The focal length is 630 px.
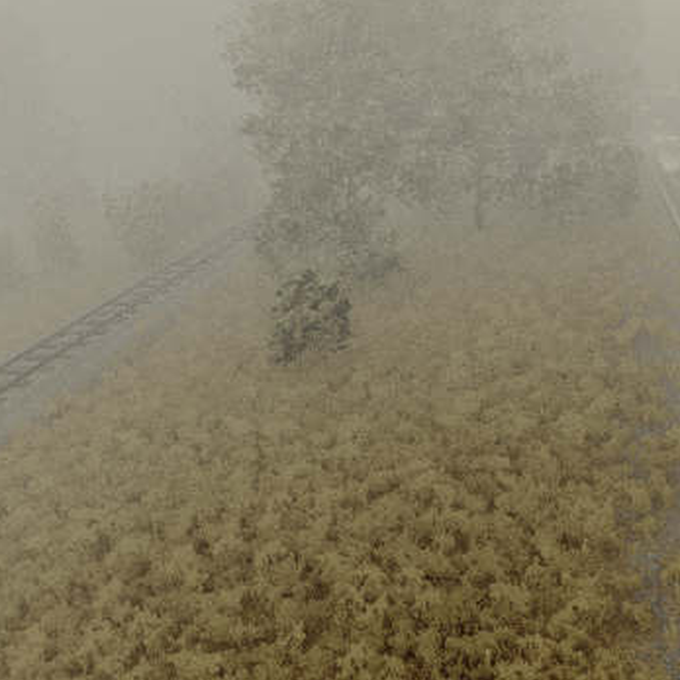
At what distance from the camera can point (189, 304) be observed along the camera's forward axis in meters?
27.3

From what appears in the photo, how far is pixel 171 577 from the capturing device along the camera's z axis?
12375mm

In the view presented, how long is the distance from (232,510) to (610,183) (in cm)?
2479

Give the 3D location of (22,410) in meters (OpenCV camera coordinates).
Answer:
(-9.45, 2.15, 19.92)

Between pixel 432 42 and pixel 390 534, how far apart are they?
18.5 m

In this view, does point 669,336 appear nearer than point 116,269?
Yes

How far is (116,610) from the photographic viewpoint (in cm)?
1127

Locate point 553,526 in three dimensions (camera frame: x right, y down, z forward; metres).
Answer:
(4.14, 3.59, 11.66)

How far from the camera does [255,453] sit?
15.2 meters

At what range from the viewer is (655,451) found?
12370mm

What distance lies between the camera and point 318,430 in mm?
16355

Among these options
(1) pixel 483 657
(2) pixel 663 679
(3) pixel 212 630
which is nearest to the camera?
(2) pixel 663 679

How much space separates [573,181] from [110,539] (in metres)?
22.0

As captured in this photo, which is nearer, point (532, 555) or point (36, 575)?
point (532, 555)

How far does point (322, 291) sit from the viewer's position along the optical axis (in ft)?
65.0

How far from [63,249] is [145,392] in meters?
18.2

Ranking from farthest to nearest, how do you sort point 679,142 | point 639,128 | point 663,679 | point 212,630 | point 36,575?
point 639,128
point 679,142
point 36,575
point 212,630
point 663,679

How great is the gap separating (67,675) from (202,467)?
5.42 meters

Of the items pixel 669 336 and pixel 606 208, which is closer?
pixel 669 336

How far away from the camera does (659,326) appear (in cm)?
1793

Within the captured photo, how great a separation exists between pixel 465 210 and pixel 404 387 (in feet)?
62.8

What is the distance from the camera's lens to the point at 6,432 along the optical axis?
18.9 metres
